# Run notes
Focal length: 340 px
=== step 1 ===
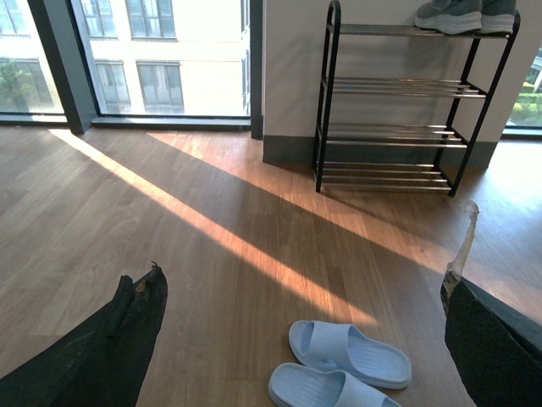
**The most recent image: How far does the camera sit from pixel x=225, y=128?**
157.0 cm

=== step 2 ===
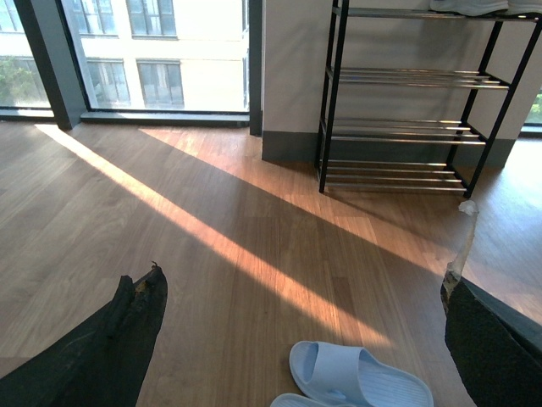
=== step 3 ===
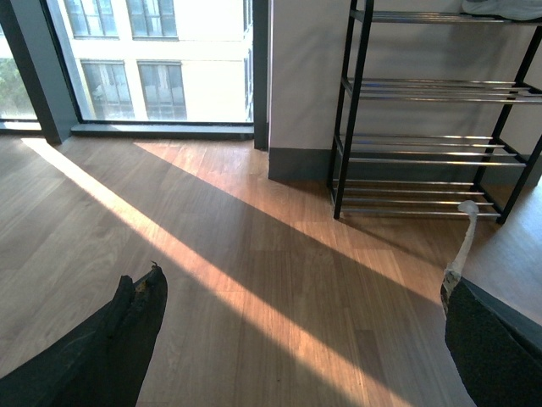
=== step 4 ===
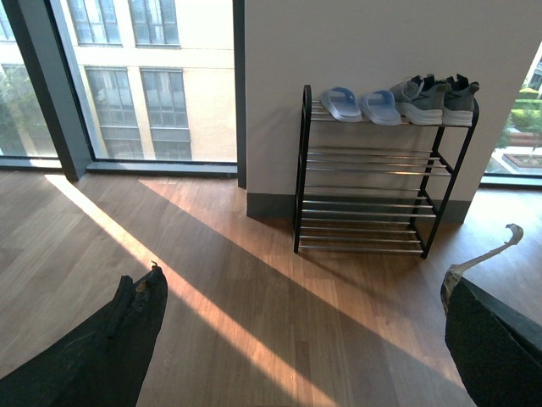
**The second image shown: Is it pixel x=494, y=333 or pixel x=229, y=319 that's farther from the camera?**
pixel x=229, y=319

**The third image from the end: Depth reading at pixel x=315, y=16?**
99.3 cm

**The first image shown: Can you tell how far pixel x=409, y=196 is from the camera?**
107.8 cm

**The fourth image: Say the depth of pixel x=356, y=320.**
93.6 cm

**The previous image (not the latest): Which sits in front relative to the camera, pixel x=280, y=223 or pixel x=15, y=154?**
pixel x=280, y=223

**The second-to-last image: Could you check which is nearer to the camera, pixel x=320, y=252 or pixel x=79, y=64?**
pixel x=320, y=252

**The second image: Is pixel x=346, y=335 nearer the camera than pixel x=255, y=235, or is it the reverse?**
pixel x=346, y=335

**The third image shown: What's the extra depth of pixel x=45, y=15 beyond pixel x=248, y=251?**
47.2 cm

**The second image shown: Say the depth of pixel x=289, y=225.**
94.0 cm

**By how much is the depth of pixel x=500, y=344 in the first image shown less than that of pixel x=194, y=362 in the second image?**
53.7 cm

